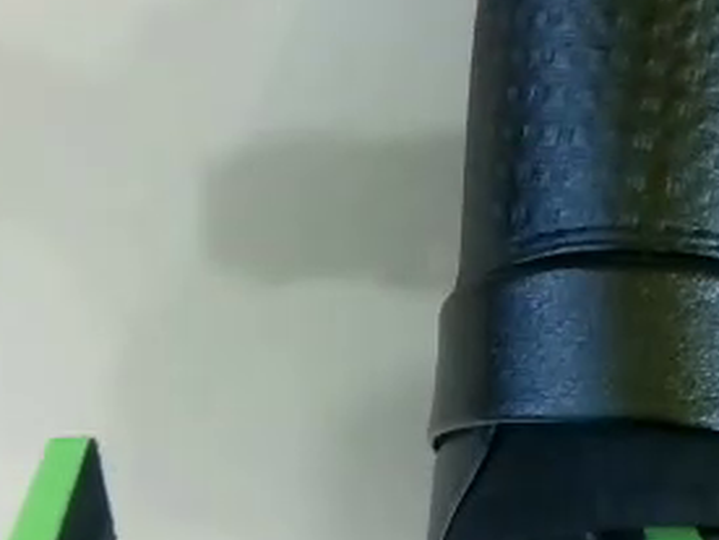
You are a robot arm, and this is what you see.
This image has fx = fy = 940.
Ranking point (x=639, y=400) and point (x=66, y=207) by distance from the camera, which comes out farther?
Options: point (x=639, y=400) | point (x=66, y=207)
Answer: point (x=66, y=207)
Ranking point (x=227, y=113) and point (x=579, y=429) by distance from the camera, which comes out farther?
Options: point (x=579, y=429) | point (x=227, y=113)
Answer: point (x=227, y=113)
Ranking point (x=501, y=400) and point (x=326, y=408) by distance from the camera, which comes out farther?
Options: point (x=501, y=400) | point (x=326, y=408)
Answer: point (x=326, y=408)
